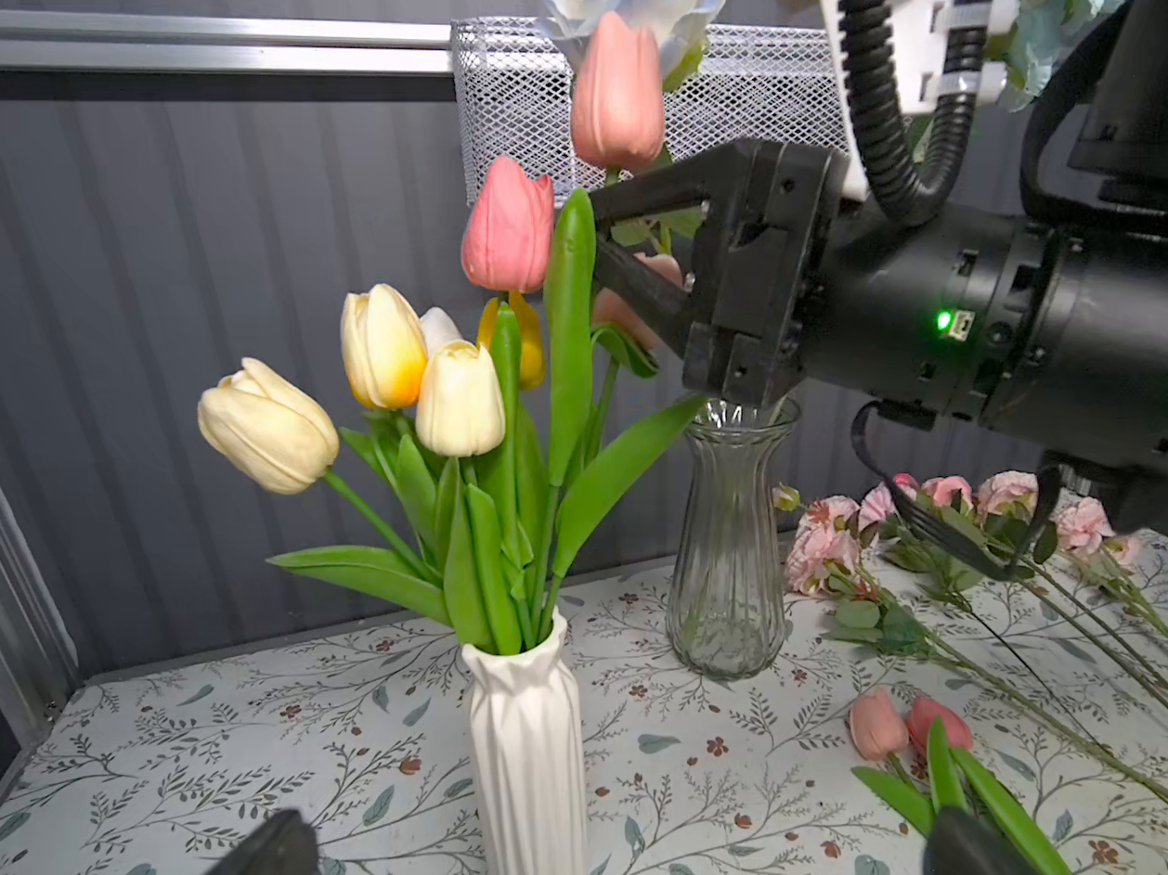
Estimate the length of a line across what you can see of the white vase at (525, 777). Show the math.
Physical size ≈ 5.5 cm
Edge pixels: (475, 782), (584, 772)
Size in pixels = sqrt((584 - 475)^2 + (782 - 772)^2) = 109 px
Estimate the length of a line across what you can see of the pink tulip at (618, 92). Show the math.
Physical size ≈ 3.2 cm
Edge pixels: (573, 92), (662, 92)
Size in pixels = 662 - 573 = 89 px
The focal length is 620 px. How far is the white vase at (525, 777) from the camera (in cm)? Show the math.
Distance = focal length * physical size / size in pixels = 620 * 5.5 / 109 = 31.3 cm
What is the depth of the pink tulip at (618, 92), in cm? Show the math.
Distance = focal length * physical size / size in pixels = 620 * 3.2 / 89 = 22.3 cm
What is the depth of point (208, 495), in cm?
55.7
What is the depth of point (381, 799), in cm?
43.6
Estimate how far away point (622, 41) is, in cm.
21.7
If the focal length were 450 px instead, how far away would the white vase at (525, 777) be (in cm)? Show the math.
Distance = focal length * physical size / size in pixels = 450 * 5.5 / 109 = 22.7 cm
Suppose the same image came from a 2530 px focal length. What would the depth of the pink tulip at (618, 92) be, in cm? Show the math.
Distance = focal length * physical size / size in pixels = 2530 * 3.2 / 89 = 91.0 cm
